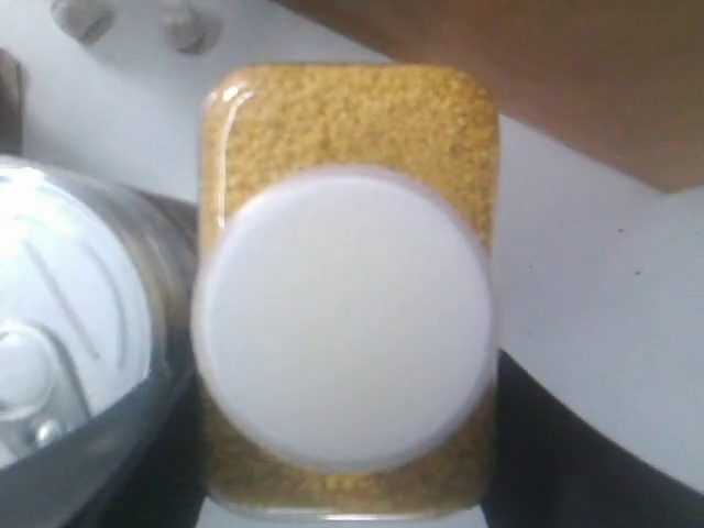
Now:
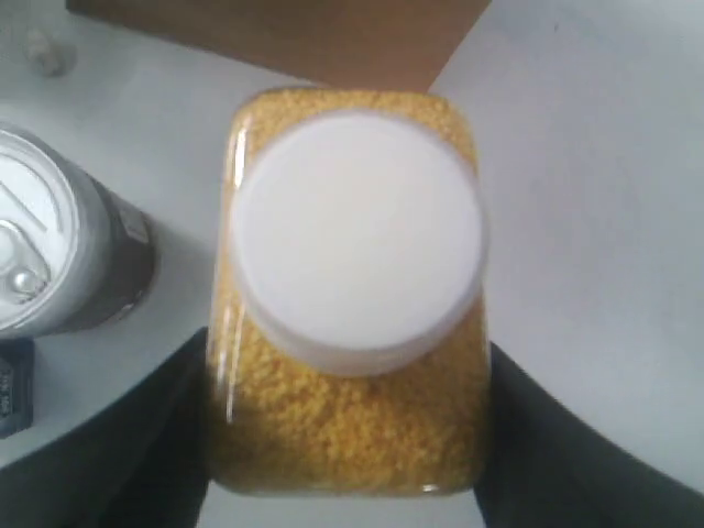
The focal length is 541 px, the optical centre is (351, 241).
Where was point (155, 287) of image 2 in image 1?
hidden
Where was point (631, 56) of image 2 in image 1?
out of view
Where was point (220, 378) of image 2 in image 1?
moved
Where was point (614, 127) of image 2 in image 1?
out of view
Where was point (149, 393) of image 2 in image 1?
on the gripper
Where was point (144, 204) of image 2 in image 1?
hidden
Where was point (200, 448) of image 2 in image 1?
on the gripper
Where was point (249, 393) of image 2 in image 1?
moved
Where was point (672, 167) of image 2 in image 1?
out of view
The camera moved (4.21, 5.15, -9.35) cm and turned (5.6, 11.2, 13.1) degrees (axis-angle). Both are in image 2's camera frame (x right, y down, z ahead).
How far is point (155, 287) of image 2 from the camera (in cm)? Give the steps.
Match in image 1: hidden, so can't triangulate
Estimated depth ≈ 30.6 cm
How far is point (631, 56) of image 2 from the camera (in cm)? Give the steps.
Match in image 1: out of view, so can't triangulate
Estimated depth ≈ 36.5 cm
